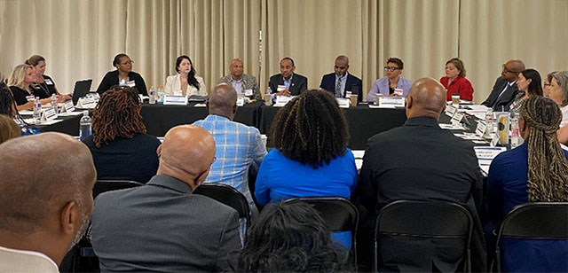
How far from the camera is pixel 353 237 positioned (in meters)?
2.84

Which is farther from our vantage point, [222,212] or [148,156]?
[148,156]

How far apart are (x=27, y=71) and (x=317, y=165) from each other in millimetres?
4373

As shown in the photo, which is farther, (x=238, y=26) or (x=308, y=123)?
(x=238, y=26)

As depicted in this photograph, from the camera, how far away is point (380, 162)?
9.41 ft

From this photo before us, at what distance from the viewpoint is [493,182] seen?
2938 mm

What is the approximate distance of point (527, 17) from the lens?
345 inches

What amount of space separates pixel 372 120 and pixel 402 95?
0.76 m

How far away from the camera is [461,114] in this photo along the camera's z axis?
543cm

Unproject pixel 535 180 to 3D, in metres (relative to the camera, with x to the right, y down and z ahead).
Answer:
(1.04, 0.18, 2.77)

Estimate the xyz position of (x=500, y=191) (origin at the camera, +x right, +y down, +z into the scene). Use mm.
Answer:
(943, 237, 2912)

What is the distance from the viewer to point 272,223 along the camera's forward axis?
4.40 feet

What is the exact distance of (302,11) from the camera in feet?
29.6

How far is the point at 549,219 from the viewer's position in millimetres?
2588

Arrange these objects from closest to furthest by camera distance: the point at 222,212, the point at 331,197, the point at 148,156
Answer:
the point at 222,212 < the point at 331,197 < the point at 148,156

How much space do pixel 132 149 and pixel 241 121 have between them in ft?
11.1

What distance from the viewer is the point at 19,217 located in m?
1.15

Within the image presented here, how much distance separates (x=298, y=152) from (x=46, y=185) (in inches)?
68.1

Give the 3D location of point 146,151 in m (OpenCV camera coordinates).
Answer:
(-0.65, 0.07, 3.18)

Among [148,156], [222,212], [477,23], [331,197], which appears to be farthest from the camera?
[477,23]

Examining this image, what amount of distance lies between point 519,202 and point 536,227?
0.77ft

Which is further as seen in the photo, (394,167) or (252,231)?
(394,167)

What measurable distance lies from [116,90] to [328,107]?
117cm
